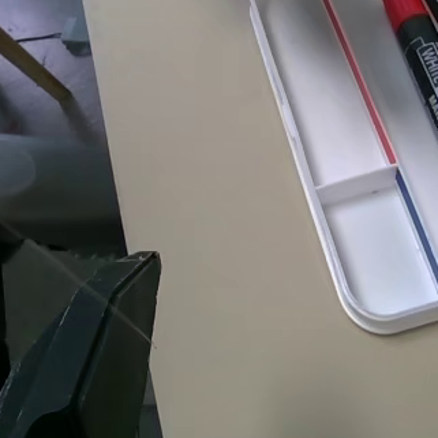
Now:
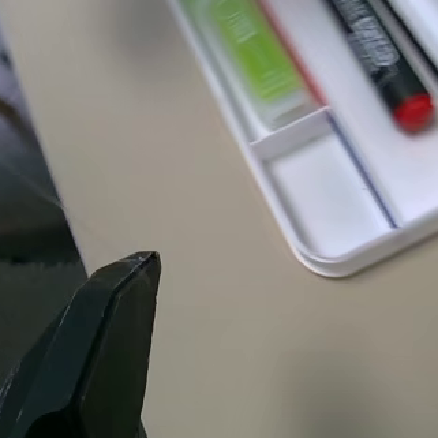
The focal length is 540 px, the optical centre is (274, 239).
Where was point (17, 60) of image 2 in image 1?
[99, 64]
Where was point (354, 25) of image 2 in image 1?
[435, 88]
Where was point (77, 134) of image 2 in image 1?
[145, 146]
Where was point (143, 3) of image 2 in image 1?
[230, 30]
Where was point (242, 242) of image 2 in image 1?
[290, 281]
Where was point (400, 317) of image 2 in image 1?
[436, 385]
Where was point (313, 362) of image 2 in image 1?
[342, 414]
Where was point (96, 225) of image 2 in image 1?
[150, 239]
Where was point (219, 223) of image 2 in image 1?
[270, 258]
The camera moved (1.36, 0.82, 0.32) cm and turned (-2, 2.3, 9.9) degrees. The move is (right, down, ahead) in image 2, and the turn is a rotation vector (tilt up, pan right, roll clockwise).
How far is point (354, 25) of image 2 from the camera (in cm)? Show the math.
Match in image 1: (435, 88)
Lens distortion: small
Without the rotation = (435, 88) rotated by (2, -2.3, -9.9) degrees = (384, 45)
Disparity in x = 384 − 354 = 30 px
Pixels from centre = 384 − 274 = 110 px
Depth = (focal length × move right − pixels from centre × move ahead) ÷ disparity = (540 × 1.36 − 110 × 0.32) ÷ 30 = (734.4 − 35.2) ÷ 30 = 699.2 ÷ 30 = 23.3 cm
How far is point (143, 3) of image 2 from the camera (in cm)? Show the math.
Match in image 1: (230, 30)
Lens distortion: small
Without the rotation = (230, 30) rotated by (2, -2.3, -9.9) degrees = (170, 20)
Disparity in x = 170 − 143 = 27 px
Pixels from centre = 170 − 274 = -104 px
Depth = (focal length × move right − pixels from centre × move ahead) ÷ disparity = (540 × 1.36 − (-104) × 0.32) ÷ 27 = (734.4 − (-33.28)) ÷ 27 = 767.68 ÷ 27 = 28.4 cm
